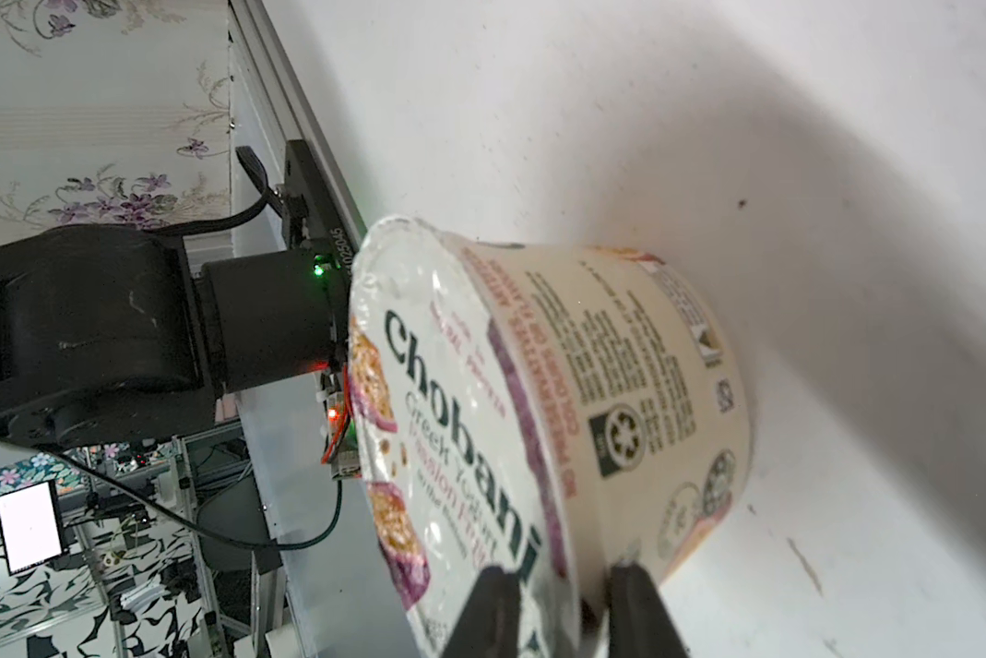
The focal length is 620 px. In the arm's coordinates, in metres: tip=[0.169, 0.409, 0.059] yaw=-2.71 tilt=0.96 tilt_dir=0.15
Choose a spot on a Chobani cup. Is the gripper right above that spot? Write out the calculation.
Chobani cup: pixel (540, 370)
Where the gripper would land: (690, 517)
Offset right in the picture ≈ -0.001 m
Offset up in the picture ≈ 0.034 m
Picture right, in the arm's axes = (cos(yaw), sin(yaw)) = (cos(-2.71), sin(-2.71)) = (-0.908, -0.418)
Picture up, in the arm's axes = (-sin(yaw), cos(yaw)) = (0.418, -0.908)
Move = offset right × picture right + offset up × picture up = -0.001 × (-0.908, -0.418) + 0.034 × (0.418, -0.908) = (0.015, -0.030) m
Target = tip + move = (0.169, 0.409) + (0.015, -0.030) = (0.184, 0.379) m
Length of the move = √(0.015² + (-0.030)²) = 0.034 m
Lined up (within 0.02 m)? 0.034 ≥ 0.02, so no
